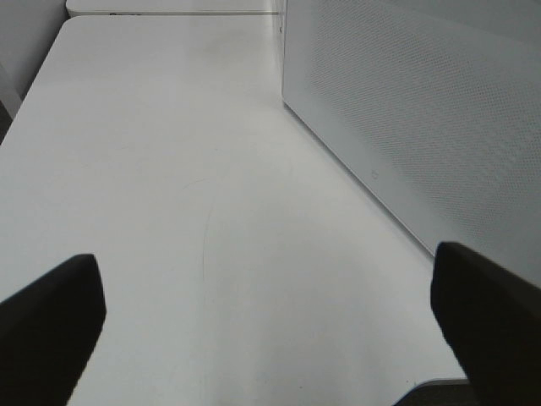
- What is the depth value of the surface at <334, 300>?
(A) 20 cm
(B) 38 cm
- B
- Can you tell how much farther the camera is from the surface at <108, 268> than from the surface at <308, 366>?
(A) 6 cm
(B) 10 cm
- A
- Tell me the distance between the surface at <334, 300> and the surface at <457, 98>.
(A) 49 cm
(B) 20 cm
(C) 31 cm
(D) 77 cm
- B
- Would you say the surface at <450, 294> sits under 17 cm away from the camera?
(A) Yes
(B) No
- A
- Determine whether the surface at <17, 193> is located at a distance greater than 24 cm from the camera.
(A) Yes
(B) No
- A
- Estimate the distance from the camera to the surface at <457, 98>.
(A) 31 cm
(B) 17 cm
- A
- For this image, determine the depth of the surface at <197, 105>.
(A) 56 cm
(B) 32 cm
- A
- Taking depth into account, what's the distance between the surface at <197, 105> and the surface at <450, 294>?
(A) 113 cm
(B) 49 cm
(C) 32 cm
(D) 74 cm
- B
